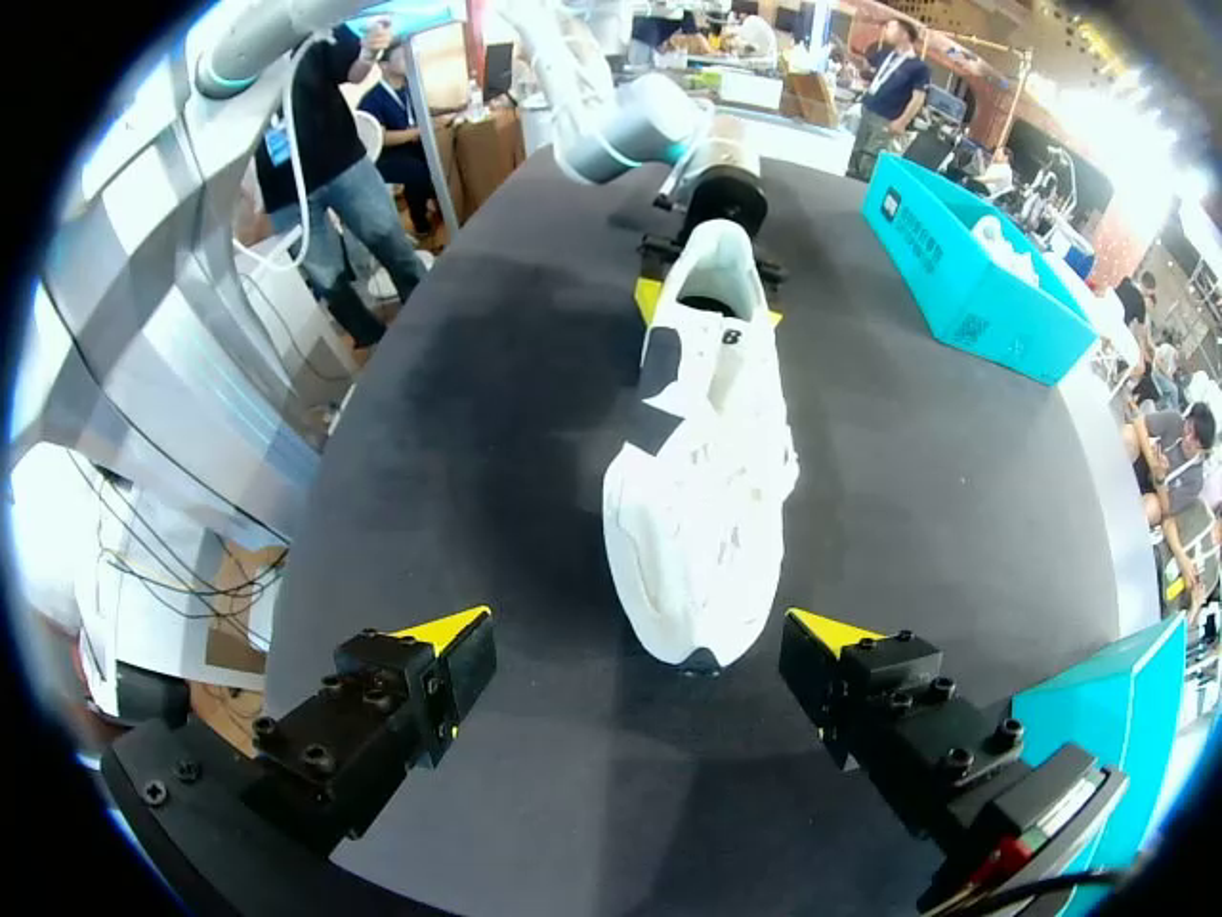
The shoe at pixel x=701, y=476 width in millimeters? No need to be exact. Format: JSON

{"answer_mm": 98}

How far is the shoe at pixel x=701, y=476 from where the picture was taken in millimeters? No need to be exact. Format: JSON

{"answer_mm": 200}

